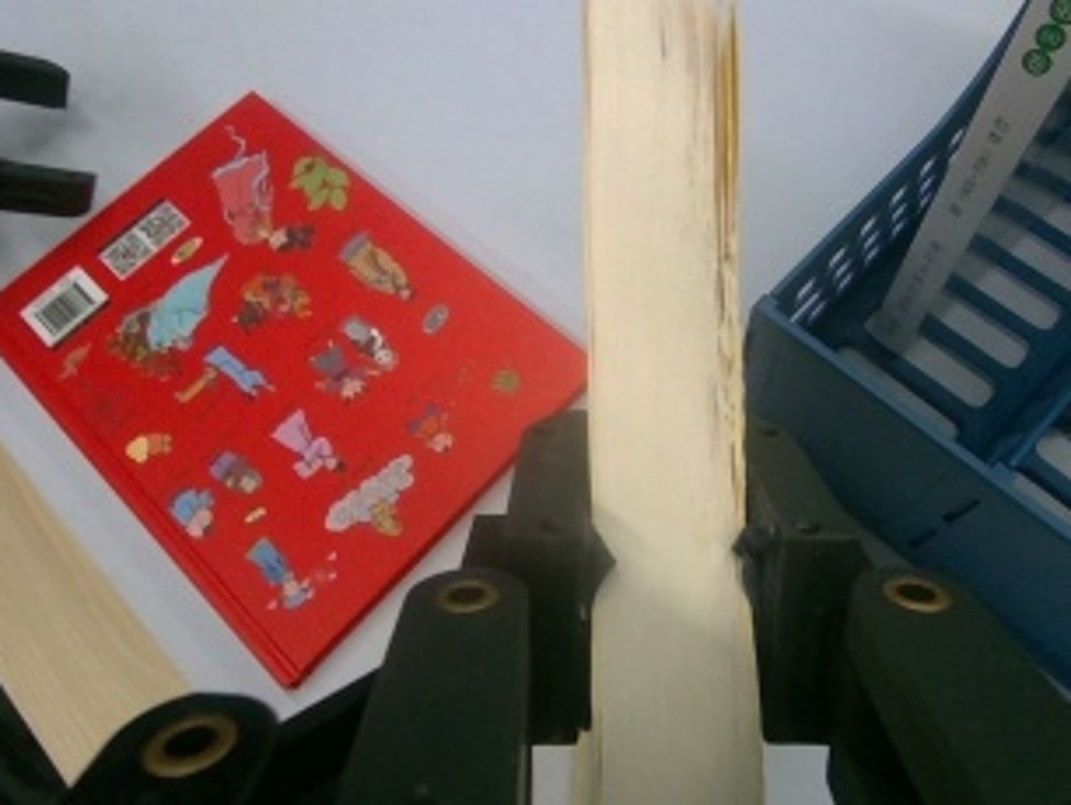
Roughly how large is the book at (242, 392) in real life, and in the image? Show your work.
Physical size ≈ 17.4 cm
Opposite edges: (128, 507), (415, 220)
Size in pixels = √((415 − 128)² + (507 − 220)²) = 406 px
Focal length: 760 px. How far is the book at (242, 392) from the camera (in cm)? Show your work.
Depth = focal length × physical size ÷ size in pixels = 760 × 17.4 ÷ 406 = 32.6 cm
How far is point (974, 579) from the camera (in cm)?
25.6
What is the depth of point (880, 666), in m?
0.064
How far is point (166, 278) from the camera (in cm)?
35.2
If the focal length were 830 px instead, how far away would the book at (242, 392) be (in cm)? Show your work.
Depth = focal length × physical size ÷ size in pixels = 830 × 17.4 ÷ 406 = 35.6 cm
